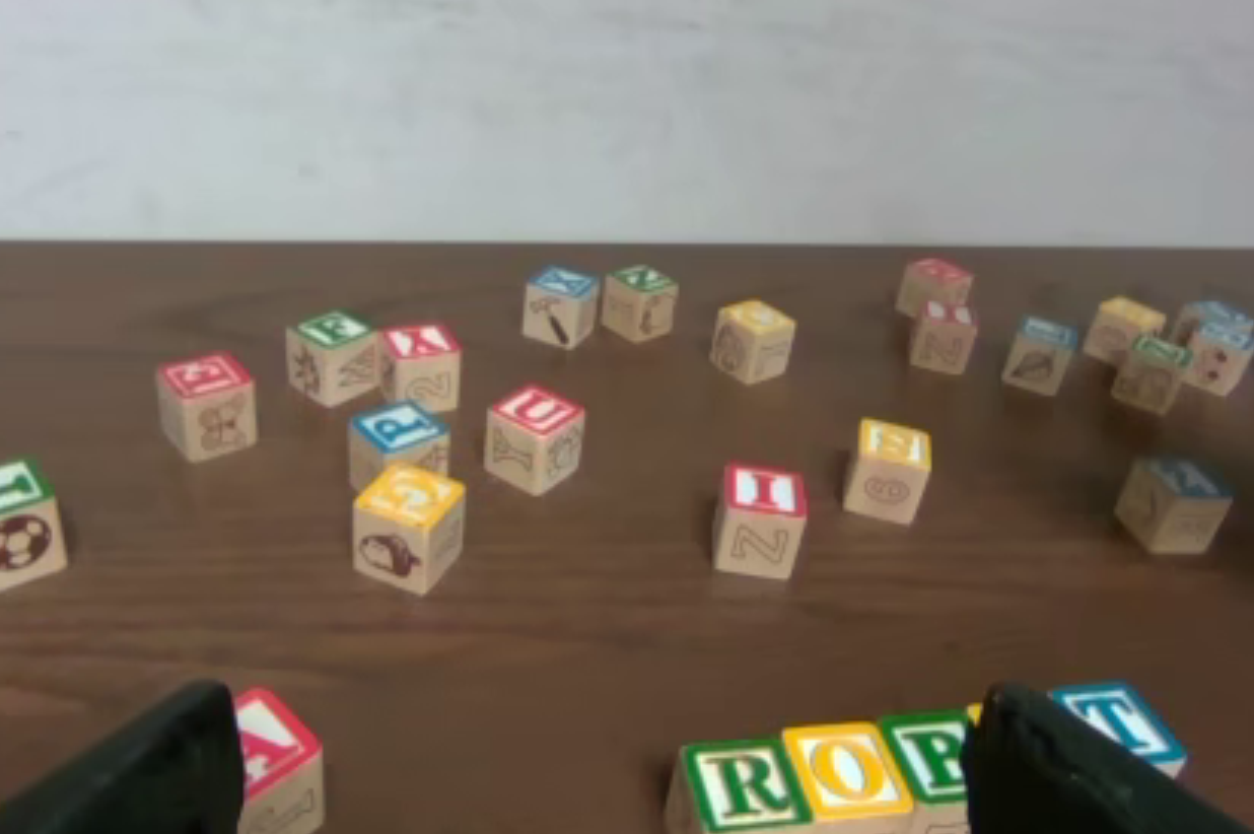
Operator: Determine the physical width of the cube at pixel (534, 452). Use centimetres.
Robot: Something like 4.4cm.
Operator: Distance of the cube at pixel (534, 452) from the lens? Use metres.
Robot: Depth: 0.397m.
